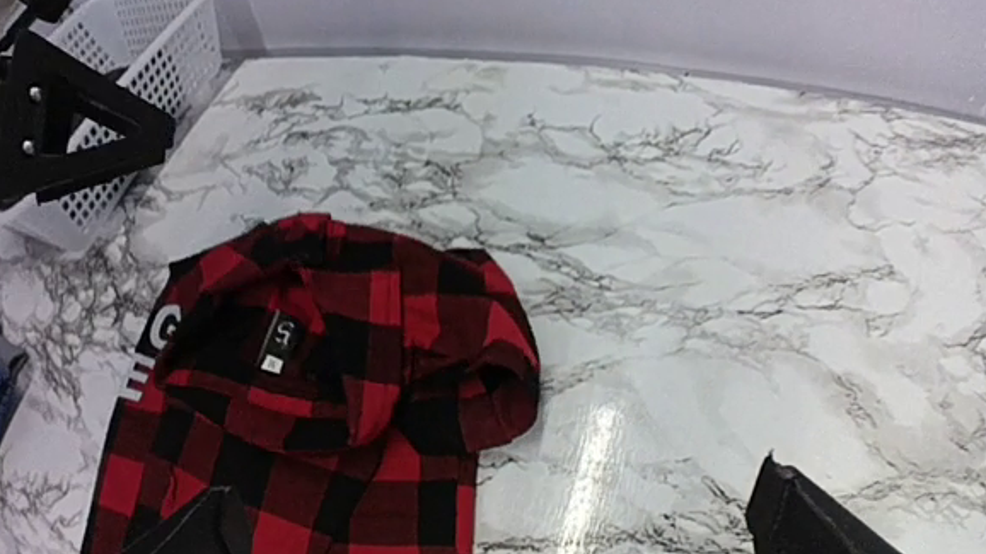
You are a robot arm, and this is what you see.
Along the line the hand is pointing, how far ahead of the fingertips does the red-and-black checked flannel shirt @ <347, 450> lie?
Still 0.151 meters.
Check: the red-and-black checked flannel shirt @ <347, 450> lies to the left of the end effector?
yep
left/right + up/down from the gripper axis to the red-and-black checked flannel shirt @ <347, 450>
It's 0.073 meters to the left and 0.147 meters down in the gripper's frame.
